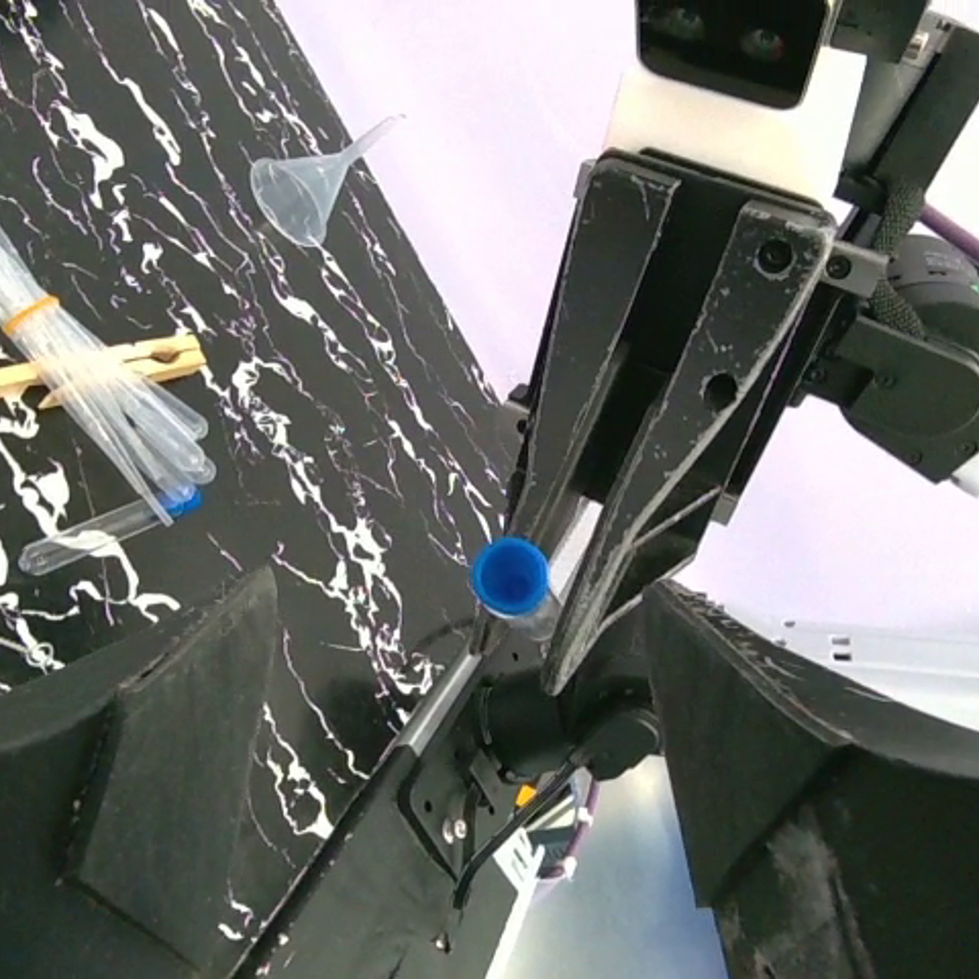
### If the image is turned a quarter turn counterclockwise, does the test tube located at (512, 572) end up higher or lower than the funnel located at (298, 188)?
Higher

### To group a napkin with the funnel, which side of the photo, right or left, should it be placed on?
Left

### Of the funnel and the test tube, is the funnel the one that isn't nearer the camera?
Yes

